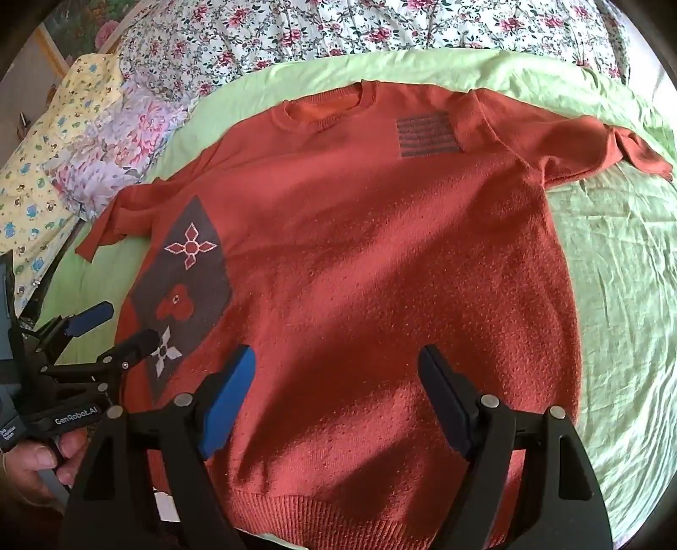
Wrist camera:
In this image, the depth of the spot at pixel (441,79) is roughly 12.0 inches.
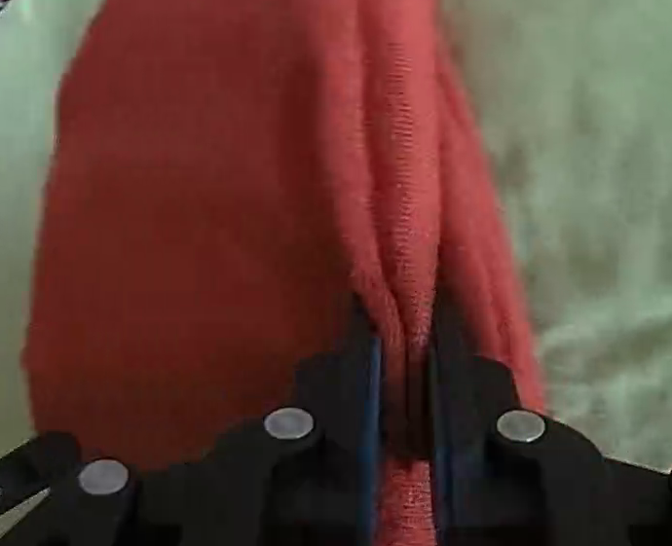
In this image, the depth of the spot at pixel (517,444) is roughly 3.0 inches.
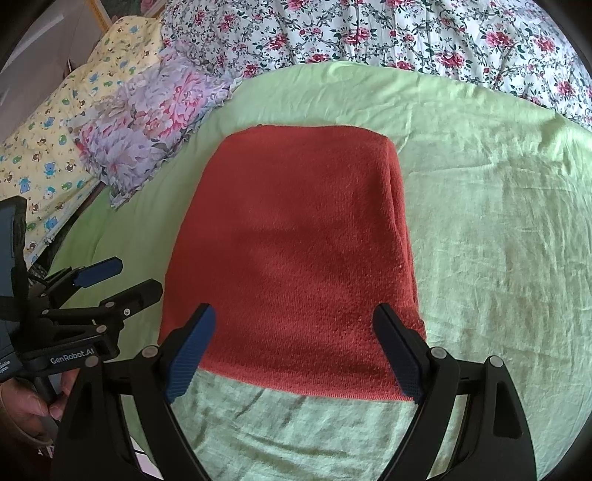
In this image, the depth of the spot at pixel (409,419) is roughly 4.7 inches.
